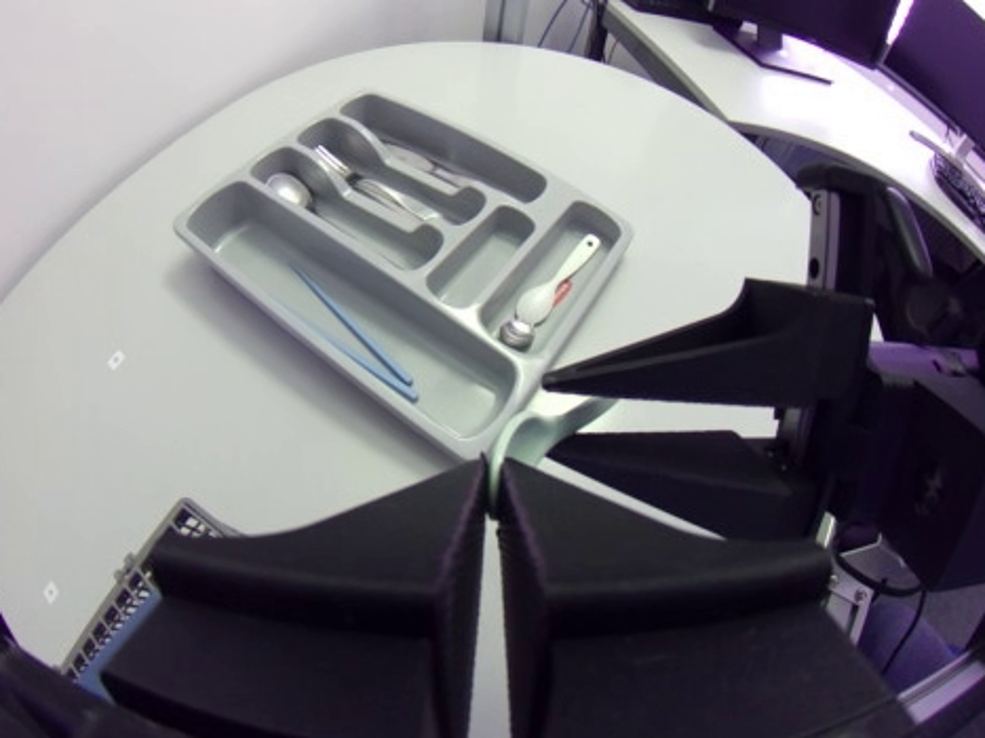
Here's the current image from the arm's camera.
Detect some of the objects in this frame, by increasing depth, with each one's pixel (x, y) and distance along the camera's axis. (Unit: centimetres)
1. gray cutlery tray: [435, 296]; 36.8 cm
2. blue tweezers: [387, 367]; 38.0 cm
3. metal spoon: [290, 188]; 44.5 cm
4. metal fork: [399, 201]; 47.1 cm

